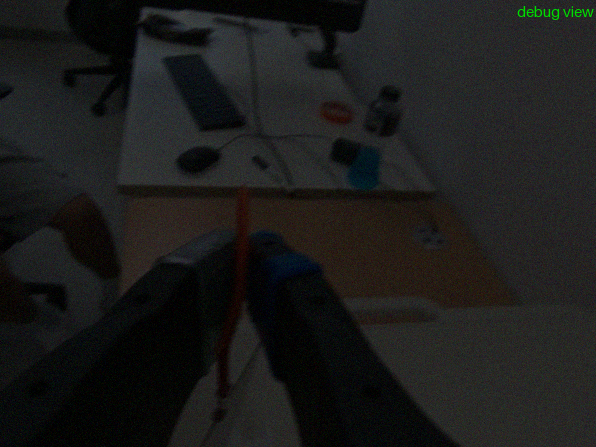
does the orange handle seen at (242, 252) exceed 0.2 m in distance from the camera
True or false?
false
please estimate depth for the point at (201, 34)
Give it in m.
1.425 m
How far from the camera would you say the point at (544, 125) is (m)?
0.787 m
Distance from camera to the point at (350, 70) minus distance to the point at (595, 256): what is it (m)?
0.850 m
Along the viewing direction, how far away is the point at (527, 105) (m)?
0.821 m
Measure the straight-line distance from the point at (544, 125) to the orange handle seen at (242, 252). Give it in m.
0.815 m
